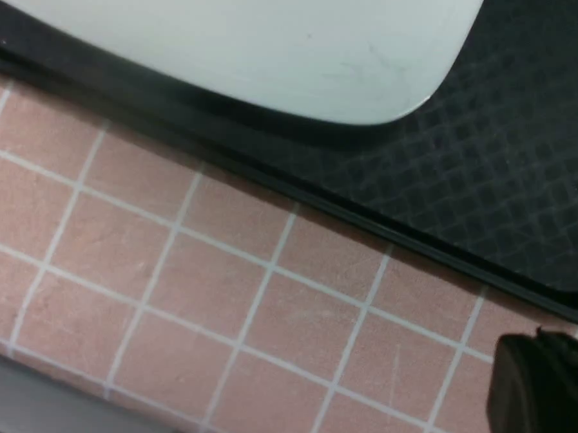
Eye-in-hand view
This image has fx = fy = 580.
pixel (172,73) distance from viewpoint ... 264 mm
pixel (138,343) range from camera ... 276 mm
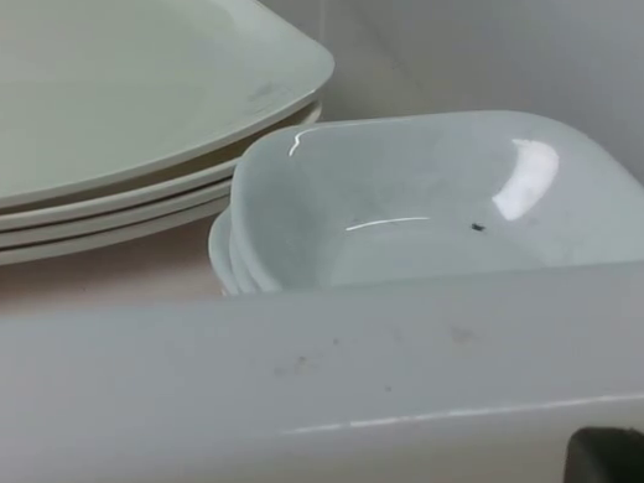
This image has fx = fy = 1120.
pixel (608,316) distance from viewpoint ... 154 mm
pixel (383,192) range from camera ... 365 mm
